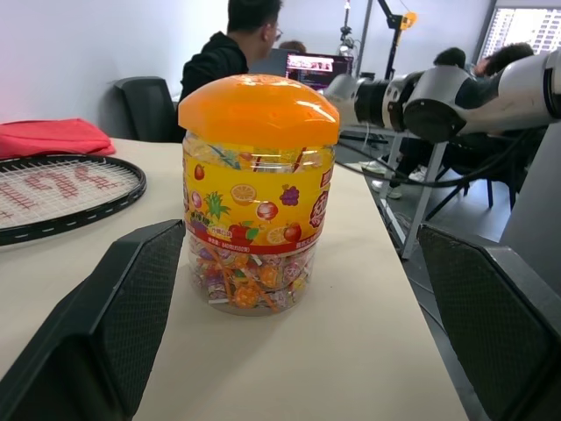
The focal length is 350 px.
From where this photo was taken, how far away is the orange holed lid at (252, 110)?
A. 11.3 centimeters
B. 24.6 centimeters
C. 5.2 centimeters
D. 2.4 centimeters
B.
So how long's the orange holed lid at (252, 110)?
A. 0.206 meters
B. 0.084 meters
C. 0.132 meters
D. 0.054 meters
C.
